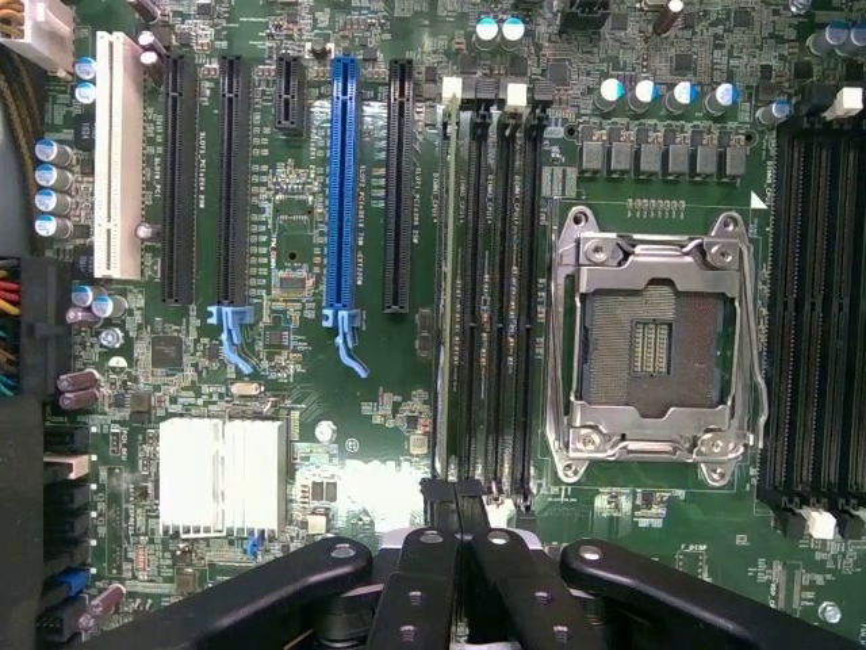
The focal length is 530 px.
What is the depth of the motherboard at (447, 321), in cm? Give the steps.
True span ≈ 28.8 cm
Edges: (66, 321), (847, 321)
Span in pixels = 847 - 66 = 781 px
Depth = focal length * true span / span in pixels = 530 * 28.8 / 781 = 19.5 cm
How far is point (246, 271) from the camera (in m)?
0.202
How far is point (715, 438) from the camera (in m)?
0.197
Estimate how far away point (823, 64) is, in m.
0.197
